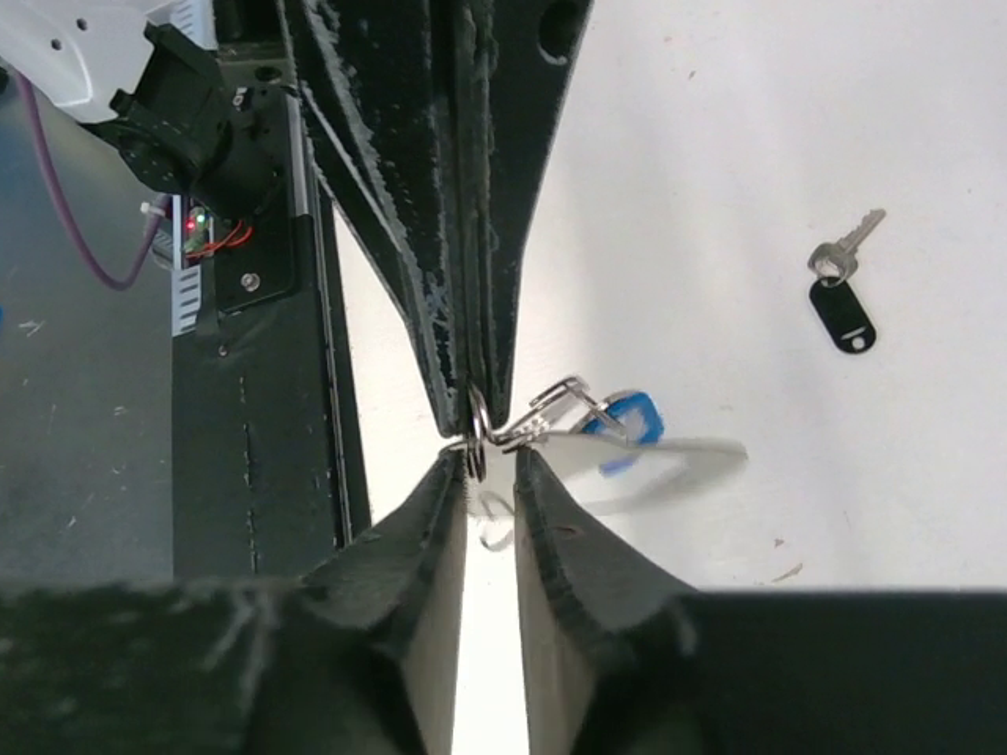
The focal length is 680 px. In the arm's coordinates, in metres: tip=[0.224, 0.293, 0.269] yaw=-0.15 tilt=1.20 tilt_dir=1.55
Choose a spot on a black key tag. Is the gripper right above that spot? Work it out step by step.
Black key tag: at (834, 299)
Spot straight below the gripper: (489, 464)
Gap right in the image ≈ 0.120 m
Gap up in the image ≈ 0.129 m
Image right, in the arm's axes = (cos(yaw), sin(yaw)) = (cos(-0.15), sin(-0.15)) = (0.989, -0.149)
Image up, in the arm's axes = (-sin(yaw), cos(yaw)) = (0.149, 0.989)
Move = gap right × image right + gap up × image up = 0.120 × (0.989, -0.149) + 0.129 × (0.149, 0.989) = (0.138, 0.110) m
New position = tip + move = (0.224, 0.293) + (0.138, 0.110) = (0.362, 0.403) m
Distance to move = √(0.138² + 0.110²) = 0.176 m
Lined up (within 0.02 m)? 0.176 ≥ 0.02, so no
